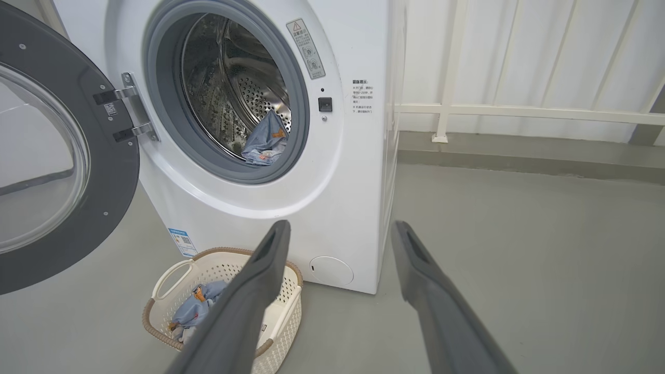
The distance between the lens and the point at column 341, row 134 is 16 inches.
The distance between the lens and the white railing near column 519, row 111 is 39 inches.
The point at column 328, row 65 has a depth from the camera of 14 inches.
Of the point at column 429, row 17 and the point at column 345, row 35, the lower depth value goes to the point at column 345, row 35.
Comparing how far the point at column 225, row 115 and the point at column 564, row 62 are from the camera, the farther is the point at column 564, row 62.
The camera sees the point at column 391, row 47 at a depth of 13 inches.
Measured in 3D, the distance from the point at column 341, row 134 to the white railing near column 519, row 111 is 38 inches.
